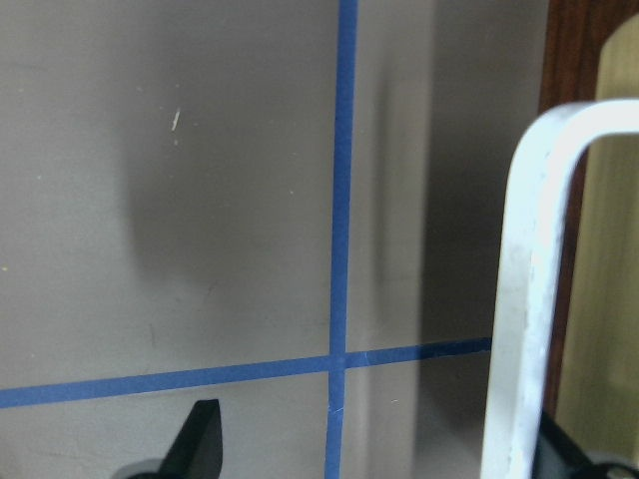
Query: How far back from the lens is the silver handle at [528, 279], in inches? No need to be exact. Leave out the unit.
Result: 6
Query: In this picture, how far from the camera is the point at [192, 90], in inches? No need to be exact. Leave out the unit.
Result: 9
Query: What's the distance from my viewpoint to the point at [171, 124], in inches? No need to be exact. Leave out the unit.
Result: 9
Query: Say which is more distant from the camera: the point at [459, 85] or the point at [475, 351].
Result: point at [475, 351]
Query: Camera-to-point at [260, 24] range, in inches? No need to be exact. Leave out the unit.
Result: 9
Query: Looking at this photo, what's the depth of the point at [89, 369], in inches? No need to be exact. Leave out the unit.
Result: 9
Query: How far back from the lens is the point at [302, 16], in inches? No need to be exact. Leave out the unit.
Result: 9
